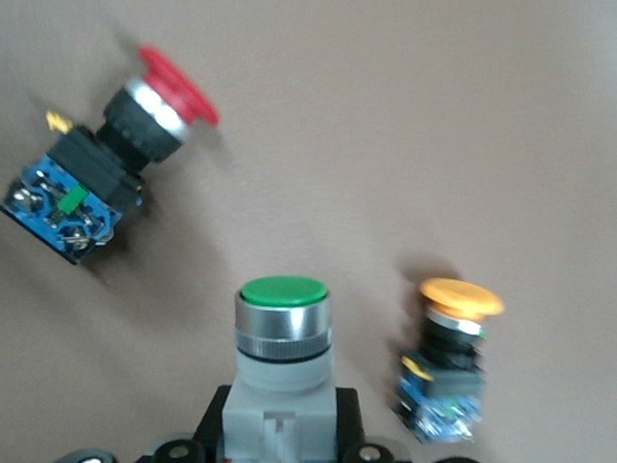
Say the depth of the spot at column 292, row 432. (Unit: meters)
0.120 m
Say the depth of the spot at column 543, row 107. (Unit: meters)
0.259 m
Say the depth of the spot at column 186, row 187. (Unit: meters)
0.205 m
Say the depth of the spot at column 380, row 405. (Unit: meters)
0.256 m
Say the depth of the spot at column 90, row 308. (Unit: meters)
0.200 m
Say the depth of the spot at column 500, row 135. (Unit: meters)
0.253 m
